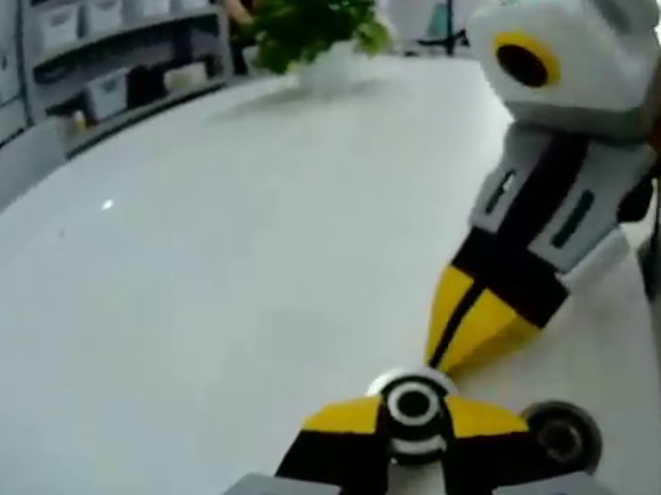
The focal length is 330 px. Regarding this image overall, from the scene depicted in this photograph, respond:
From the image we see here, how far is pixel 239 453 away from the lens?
131 millimetres

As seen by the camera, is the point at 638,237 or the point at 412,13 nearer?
the point at 638,237

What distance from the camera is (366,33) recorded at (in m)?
0.631

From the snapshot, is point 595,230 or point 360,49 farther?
point 360,49

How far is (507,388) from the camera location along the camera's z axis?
0.439ft

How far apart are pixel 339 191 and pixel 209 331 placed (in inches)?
7.11

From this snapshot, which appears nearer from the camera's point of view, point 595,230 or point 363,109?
point 595,230

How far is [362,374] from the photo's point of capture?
6.19 inches

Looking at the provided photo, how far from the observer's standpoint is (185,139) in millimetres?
588

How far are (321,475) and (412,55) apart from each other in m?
1.978

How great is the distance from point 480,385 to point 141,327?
0.702 ft

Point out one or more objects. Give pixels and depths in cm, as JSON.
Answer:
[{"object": "plant", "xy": [311, 21], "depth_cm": 60.0}]

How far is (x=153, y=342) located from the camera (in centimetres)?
19.1

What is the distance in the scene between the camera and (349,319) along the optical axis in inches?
7.40

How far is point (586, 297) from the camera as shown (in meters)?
0.165

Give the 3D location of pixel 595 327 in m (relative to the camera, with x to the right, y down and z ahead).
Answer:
(0.151, 0.049, 0.146)

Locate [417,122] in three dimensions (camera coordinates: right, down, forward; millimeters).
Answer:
(129, -197, 485)

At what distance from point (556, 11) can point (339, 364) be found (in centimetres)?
17.8
